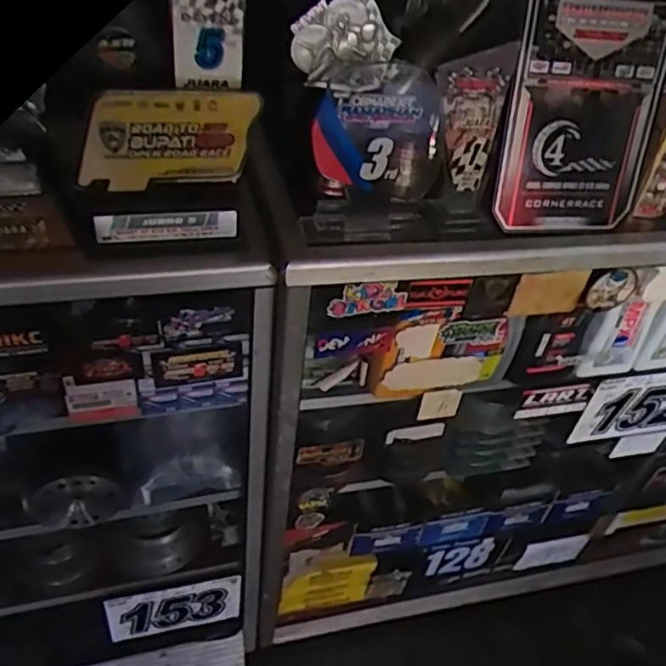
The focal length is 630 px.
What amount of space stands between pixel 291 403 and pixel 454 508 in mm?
486

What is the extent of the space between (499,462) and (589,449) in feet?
0.554

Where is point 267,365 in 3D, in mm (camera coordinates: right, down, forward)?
(-84, 42, 804)

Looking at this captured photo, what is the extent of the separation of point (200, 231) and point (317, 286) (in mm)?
141

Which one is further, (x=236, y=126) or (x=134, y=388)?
(x=134, y=388)

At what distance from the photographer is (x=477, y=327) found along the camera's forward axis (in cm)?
81.2

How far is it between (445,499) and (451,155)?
66.0 cm

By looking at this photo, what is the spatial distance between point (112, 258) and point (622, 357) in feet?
2.372

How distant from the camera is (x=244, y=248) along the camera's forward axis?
71.4 centimetres

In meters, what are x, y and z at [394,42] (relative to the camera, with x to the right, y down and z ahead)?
(0.067, -0.314, 0.684)

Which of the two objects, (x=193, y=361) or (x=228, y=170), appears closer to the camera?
(x=228, y=170)

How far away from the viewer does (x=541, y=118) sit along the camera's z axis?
70.3 centimetres

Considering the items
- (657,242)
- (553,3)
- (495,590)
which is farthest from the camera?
(495,590)

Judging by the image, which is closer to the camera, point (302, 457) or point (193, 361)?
point (193, 361)

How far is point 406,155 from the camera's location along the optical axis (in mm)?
771

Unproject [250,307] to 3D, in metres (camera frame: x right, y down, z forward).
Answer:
(-0.097, -0.030, 0.736)

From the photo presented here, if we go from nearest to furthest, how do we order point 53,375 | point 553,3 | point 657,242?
point 553,3 < point 53,375 < point 657,242

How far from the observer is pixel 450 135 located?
685mm

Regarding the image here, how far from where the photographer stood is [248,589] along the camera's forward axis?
1160 mm

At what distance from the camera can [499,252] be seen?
77.4 centimetres

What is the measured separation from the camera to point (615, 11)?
67.3 cm

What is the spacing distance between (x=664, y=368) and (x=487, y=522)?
1.415ft

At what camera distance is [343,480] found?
993 mm
